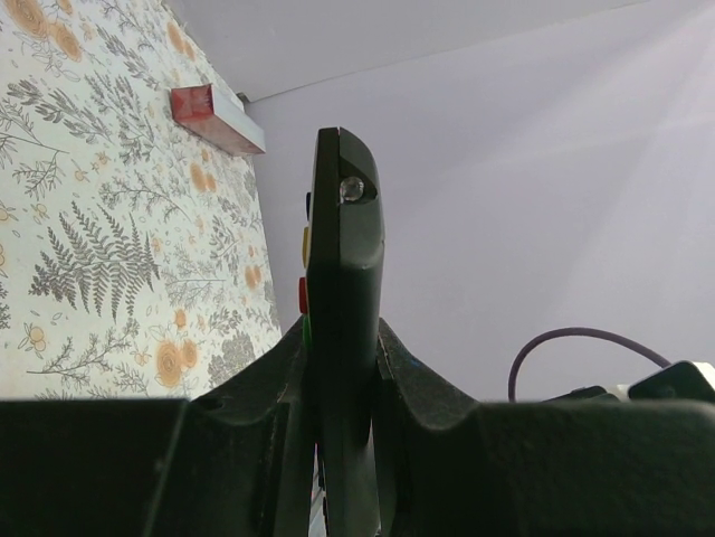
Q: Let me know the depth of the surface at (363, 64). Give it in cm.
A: 86 cm
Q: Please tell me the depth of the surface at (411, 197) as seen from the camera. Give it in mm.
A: 835 mm
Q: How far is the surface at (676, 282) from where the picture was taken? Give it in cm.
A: 74 cm
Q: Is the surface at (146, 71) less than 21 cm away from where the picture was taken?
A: no
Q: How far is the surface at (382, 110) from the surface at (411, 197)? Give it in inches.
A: 7 in
